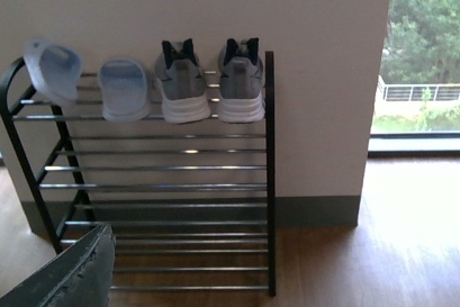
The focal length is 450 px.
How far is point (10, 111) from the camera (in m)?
0.87
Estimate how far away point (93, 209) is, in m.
1.17
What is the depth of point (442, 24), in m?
1.30
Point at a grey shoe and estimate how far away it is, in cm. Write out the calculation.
Position in the image: (178, 70)
Endpoints: (175, 45), (187, 122)
Apparent size = sqrt((187 - 175)^2 + (122 - 45)^2) = 78 px
Actual size: about 14.8 cm
Distance = focal length * actual size / apparent size = 450 * 14.8 / 78 = 85.4 cm
